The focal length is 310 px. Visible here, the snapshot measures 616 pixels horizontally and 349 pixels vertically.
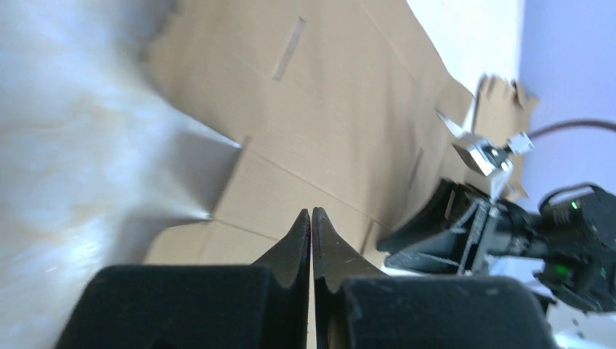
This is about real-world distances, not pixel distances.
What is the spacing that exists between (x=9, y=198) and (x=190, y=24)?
14.1 centimetres

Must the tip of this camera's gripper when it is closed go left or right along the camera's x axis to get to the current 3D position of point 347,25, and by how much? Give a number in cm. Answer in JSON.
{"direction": "right", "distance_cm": 3.3}

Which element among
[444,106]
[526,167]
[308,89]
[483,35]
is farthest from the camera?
[526,167]

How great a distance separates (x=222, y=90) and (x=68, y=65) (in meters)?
0.090

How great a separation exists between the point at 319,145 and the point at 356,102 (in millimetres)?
68

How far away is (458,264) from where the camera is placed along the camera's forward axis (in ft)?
1.141

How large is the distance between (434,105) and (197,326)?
1.536 feet

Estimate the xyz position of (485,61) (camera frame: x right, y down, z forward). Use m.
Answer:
(0.307, -0.201, 0.555)

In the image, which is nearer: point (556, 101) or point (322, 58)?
point (322, 58)

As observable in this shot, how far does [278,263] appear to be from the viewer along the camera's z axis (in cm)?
8.4

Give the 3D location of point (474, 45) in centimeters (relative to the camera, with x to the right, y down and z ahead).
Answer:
(26.6, -21.2, 51.3)

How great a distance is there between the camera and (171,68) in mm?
201

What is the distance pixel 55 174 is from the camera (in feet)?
0.553

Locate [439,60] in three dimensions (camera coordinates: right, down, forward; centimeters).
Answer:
(17.7, -16.0, 43.8)

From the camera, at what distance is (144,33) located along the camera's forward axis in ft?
0.617

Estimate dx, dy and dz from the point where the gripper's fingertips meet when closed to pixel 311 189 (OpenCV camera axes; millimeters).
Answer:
(-1, -5, 154)

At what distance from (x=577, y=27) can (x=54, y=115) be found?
0.892m

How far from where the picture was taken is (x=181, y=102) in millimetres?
209

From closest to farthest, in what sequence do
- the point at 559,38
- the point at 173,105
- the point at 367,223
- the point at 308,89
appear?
the point at 173,105, the point at 308,89, the point at 367,223, the point at 559,38

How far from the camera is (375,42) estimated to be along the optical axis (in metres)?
0.337

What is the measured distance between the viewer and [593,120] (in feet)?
2.213

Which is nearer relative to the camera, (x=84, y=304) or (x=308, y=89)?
(x=84, y=304)

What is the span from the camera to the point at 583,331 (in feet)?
1.569

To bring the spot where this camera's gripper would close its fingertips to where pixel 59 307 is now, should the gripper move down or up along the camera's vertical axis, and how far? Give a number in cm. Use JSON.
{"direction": "down", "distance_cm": 5.7}

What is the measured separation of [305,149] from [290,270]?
21.7cm

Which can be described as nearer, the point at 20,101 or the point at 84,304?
the point at 84,304

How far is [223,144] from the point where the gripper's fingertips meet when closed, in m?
0.116
